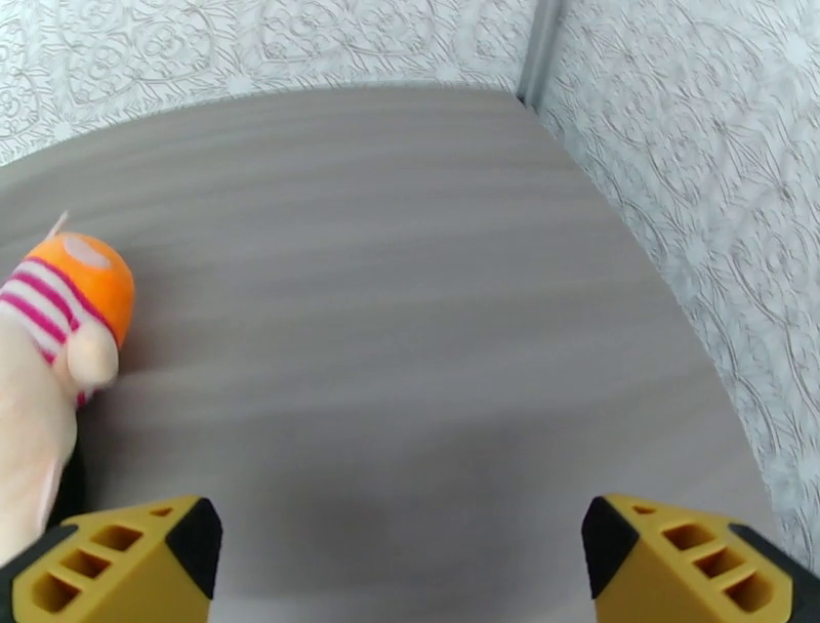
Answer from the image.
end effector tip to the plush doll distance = 6.4 inches
